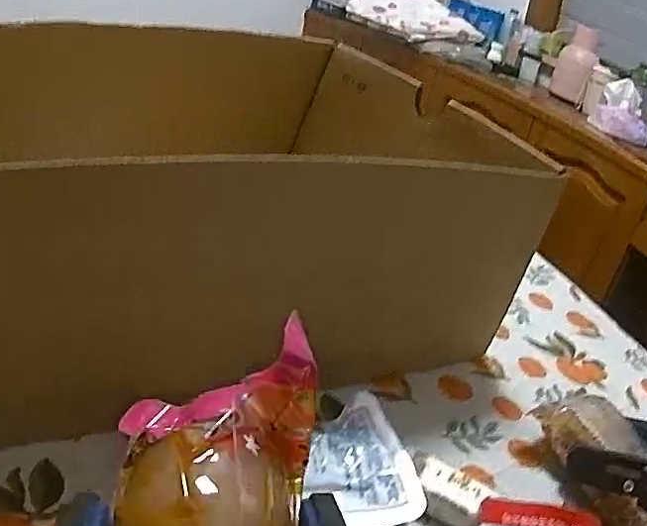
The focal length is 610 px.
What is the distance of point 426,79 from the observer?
1.834 metres

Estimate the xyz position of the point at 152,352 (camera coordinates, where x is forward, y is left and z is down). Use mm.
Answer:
(219, 64, 33)

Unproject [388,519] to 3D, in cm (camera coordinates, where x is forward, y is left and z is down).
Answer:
(21.9, -2.8, 9.7)

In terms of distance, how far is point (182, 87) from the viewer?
408 mm

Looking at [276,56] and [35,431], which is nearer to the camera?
[35,431]

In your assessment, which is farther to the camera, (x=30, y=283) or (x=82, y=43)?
(x=82, y=43)

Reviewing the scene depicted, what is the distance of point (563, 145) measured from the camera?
145.5 cm

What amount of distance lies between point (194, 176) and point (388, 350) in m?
0.151

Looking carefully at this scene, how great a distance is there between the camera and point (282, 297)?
0.779 feet

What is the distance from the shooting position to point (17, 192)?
15.7 cm

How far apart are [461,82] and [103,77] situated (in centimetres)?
150.9

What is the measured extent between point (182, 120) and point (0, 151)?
5.10 inches

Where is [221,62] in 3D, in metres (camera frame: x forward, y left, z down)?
(0.414, 0.067, -0.144)

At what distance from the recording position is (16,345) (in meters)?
0.185

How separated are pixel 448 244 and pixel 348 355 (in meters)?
0.069

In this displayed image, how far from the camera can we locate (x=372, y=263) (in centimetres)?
25.2

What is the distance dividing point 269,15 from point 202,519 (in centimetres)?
238.4

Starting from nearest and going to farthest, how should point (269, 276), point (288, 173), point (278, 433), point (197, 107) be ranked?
point (278, 433) < point (288, 173) < point (269, 276) < point (197, 107)

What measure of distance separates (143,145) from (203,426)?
339 millimetres

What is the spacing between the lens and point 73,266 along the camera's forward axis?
18.0 cm

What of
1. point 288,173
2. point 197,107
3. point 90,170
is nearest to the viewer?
point 90,170

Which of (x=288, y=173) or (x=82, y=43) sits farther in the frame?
(x=82, y=43)

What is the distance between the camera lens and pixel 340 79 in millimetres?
441
